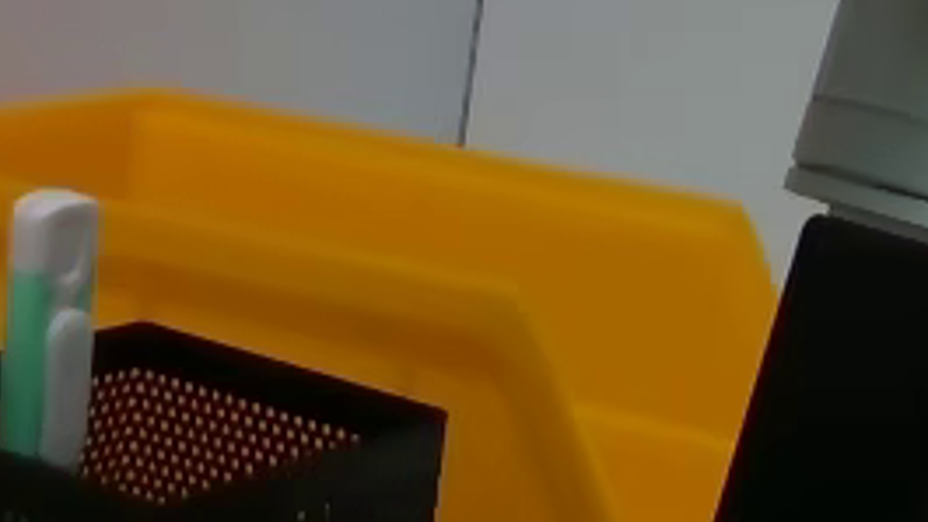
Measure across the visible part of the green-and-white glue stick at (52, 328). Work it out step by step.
Actual span ≈ 1.4 cm
Opposite edges: (3, 325), (90, 331)
Apparent span = √((90 − 3)² + (331 − 325)²) = 87 px
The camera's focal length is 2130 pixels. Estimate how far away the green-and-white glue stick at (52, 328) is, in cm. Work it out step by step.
Depth = focal length × actual span / apparent span = 2130 × 1.4 / 87 = 34.3 cm
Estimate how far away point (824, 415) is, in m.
0.319
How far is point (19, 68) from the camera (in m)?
0.635
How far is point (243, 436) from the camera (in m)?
0.391
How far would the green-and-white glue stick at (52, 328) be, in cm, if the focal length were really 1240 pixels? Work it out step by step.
Depth = focal length × actual span / apparent span = 1240 × 1.4 / 87 = 20.0 cm
